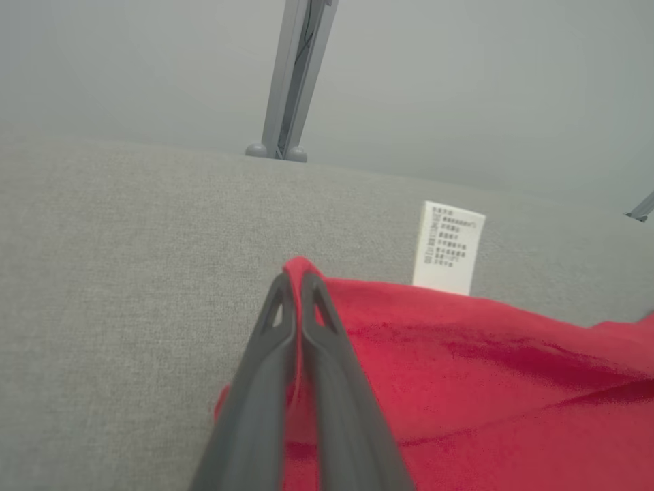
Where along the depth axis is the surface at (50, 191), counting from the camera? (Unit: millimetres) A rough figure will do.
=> 214
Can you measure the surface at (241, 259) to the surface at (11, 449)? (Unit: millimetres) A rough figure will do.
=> 134
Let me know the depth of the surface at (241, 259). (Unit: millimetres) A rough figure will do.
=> 211
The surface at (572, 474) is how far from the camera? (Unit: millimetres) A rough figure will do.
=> 158
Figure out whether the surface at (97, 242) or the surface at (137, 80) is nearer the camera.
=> surface at (97, 242)
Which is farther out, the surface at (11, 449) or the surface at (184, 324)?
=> surface at (184, 324)
